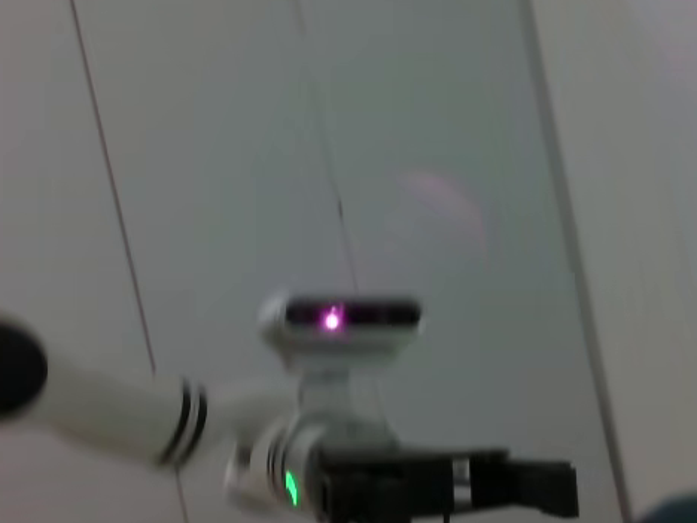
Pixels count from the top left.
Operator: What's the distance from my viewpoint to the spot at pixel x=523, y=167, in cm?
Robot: 151.8 cm
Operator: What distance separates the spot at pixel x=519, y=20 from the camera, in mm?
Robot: 1529 mm
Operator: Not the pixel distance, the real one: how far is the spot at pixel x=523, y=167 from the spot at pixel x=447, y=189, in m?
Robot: 0.134 m
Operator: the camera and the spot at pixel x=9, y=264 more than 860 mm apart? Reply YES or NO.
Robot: YES
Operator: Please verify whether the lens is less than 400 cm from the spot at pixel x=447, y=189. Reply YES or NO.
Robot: YES
